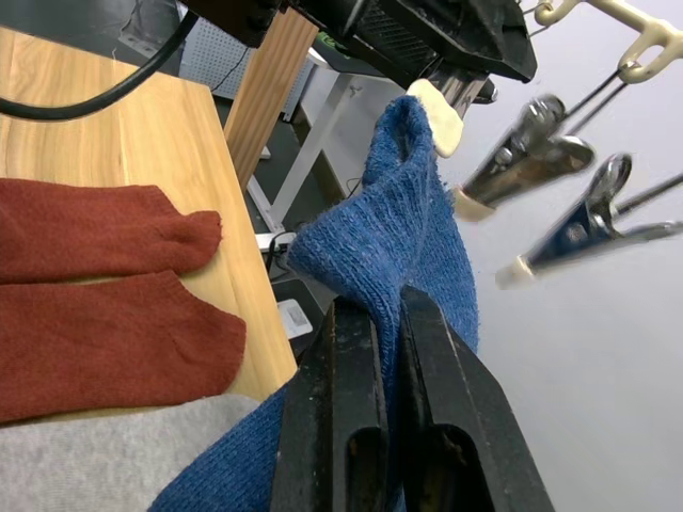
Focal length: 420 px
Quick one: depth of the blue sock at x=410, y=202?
about 4.0 inches
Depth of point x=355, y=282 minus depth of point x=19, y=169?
about -9.0 inches
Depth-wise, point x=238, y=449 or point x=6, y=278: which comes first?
point x=238, y=449
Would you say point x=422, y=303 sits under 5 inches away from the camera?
yep
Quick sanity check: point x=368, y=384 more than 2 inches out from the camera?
yep
